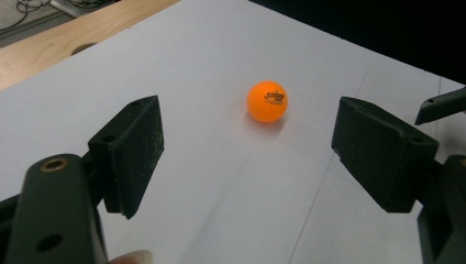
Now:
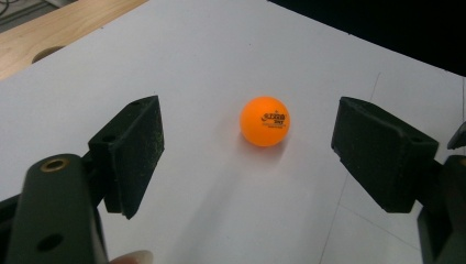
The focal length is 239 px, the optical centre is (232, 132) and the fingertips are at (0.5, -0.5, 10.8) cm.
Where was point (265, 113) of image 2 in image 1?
[267, 92]
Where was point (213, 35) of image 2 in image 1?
[224, 37]
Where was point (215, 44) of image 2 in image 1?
[225, 44]
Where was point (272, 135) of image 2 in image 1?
[273, 112]
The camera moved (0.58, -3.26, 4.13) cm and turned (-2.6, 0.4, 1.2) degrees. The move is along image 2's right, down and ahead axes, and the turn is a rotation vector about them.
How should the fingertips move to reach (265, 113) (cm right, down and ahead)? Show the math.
Match in image 1: (267, 92)
Lens distortion: small
Without the rotation = (267, 92) rotated by (2.6, -0.4, -1.2) degrees = (265, 80)
Disparity in y = 80 − 113 = -33 px
Pixels from centre = 80 − 132 = -52 px
Depth = (focal length × move down − pixels from centre × move ahead) ÷ disparity = (239 × (-3.26) − (-52) × 4.13) ÷ (-33) = (-779.14 − (-214.76)) ÷ (-33) = -564.38 ÷ (-33) = 17.1 cm
Right of the camera = (x − centre x) × depth ÷ focal length = (265 − 232) × 17.1 ÷ 239 = 2.4 cm
Down from the camera = (y − centre y) × depth ÷ focal length = (113 − 132) × 17.1 ÷ 239 = -1.4 cm
From the fingertips = (right, down, depth) − fingertips = (2.4, -1.4, 17.1) − (0.5, -0.5, 10.8) = (1.9, -0.9, 6.3) cm
Would the fingertips close on that exact spot? no
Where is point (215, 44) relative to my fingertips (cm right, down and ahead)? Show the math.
Match in image 1: (225, 44)
Lens distortion: small, but the parallax is too slight for a reliable depth
Estimated depth ≈ 28.0 cm
Right of the camera = (x − centre x) × depth ÷ focal length = (215 − 232) × 28.0 ÷ 239 = -2.0 cm
Down from the camera = (y − centre y) × depth ÷ focal length = (44 − 132) × 28.0 ÷ 239 = -10.3 cm
From the fingertips = (right, down, depth) − fingertips = (-2.0, -10.3, 28.0) − (0.5, -0.5, 10.8) = (-2.5, -9.8, 17.2) cm
Would the fingertips close on that exact spot? no
